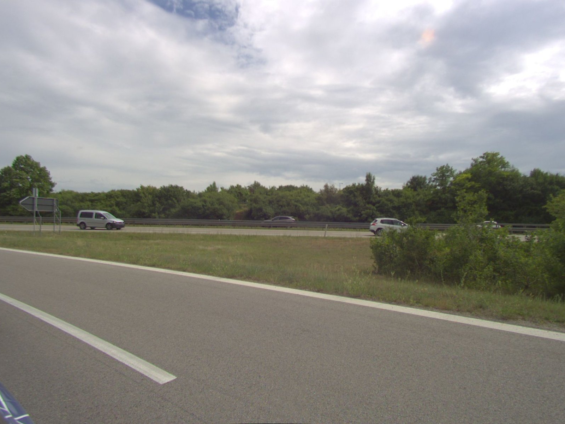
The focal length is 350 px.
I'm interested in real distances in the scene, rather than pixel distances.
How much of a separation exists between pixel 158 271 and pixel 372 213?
50.9 meters

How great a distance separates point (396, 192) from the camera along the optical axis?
6238cm

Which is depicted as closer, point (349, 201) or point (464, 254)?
point (464, 254)

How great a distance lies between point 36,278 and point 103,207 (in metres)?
58.8

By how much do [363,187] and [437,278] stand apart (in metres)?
49.6

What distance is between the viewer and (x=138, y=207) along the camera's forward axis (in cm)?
6324

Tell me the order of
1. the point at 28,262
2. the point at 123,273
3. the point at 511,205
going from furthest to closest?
the point at 511,205 → the point at 28,262 → the point at 123,273

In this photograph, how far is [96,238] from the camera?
26.5 metres

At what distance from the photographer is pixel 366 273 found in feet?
48.1

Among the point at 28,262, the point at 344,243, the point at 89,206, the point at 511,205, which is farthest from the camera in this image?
the point at 89,206

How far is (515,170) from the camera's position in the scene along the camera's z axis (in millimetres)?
59569

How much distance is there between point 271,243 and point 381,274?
11.2 m

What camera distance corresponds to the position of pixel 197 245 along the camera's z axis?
858 inches

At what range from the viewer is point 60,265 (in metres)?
10.5

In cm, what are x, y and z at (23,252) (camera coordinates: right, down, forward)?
(-1076, 163, 1436)

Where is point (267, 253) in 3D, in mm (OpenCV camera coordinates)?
(-845, 2206, 19476)

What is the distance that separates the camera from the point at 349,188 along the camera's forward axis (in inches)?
2425

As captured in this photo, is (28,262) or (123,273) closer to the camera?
(123,273)

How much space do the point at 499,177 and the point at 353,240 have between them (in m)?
42.5

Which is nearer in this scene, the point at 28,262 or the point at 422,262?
the point at 28,262

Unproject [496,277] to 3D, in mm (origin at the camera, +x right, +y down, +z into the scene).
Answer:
(6876, 2032, 11536)

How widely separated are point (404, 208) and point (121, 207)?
160 feet

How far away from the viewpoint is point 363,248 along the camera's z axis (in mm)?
23163
